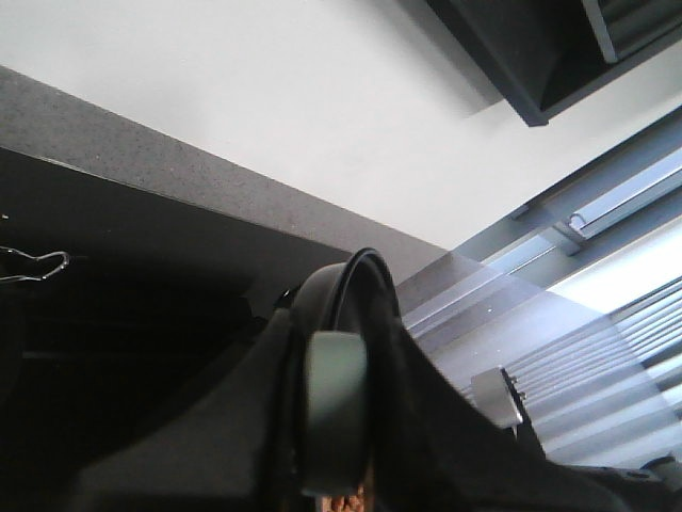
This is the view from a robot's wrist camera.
(1) Can you tell how far the spot at pixel (80, 344) is from the camera?
Solution: 366 mm
(2) what depth is the spot at pixel (204, 130) at
Solution: 607 mm
(3) At what distance from the camera does the spot at pixel (97, 96) appear?
Solution: 519 mm
(4) Find the distance between the spot at pixel (375, 147) and the camera.
Solution: 744 mm
(5) In three-dimensional space, how far apart are the spot at pixel (80, 344) and the spot at pixel (369, 448)?
Solution: 331 mm
(6) Distance of the spot at pixel (204, 130) relative to the spot at pixel (97, 96)?
Solution: 121 mm
